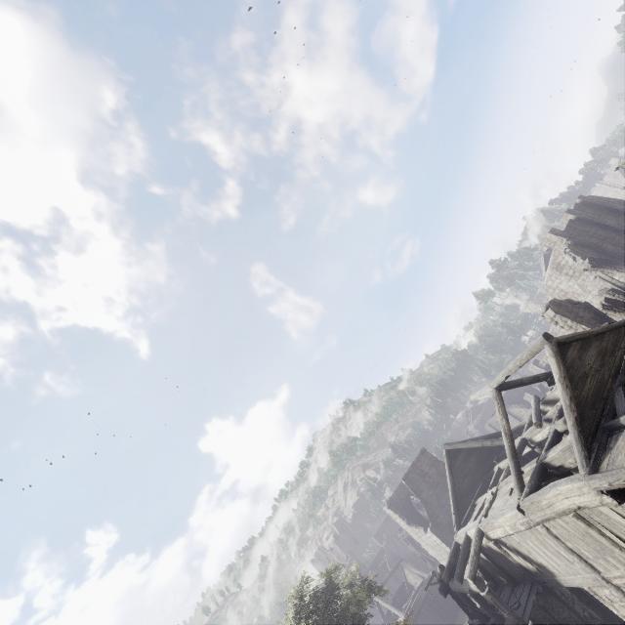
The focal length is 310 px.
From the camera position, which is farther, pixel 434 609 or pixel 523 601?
pixel 434 609

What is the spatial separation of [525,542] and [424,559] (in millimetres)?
38318

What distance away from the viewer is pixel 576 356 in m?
12.5

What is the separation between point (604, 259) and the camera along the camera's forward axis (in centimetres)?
2486

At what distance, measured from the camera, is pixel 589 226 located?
29.6m

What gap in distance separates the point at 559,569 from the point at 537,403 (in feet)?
30.5

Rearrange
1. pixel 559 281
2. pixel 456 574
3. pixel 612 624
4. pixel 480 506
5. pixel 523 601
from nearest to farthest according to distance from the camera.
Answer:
pixel 612 624 < pixel 523 601 < pixel 456 574 < pixel 480 506 < pixel 559 281

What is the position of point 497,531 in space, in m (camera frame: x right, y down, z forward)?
(9.01, 10.67, 15.21)

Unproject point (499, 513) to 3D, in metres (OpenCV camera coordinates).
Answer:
(8.93, 9.58, 14.92)

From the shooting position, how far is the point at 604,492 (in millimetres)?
9250

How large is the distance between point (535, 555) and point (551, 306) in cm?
1283

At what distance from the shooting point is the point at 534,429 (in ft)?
61.1

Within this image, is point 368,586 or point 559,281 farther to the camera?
point 559,281

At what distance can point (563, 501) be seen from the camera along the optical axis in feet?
35.5

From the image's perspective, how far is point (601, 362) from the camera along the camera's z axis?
40.5 feet

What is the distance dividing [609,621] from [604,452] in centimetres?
903

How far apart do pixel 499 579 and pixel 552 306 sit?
16.3 metres

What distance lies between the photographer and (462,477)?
22328 mm

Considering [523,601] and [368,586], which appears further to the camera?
[368,586]

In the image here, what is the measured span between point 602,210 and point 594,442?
32.8 meters

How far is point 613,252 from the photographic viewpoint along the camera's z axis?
25766 millimetres

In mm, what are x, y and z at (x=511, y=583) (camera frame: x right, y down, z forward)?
(10960, 14945, 17234)

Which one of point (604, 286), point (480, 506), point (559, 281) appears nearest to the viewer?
point (480, 506)
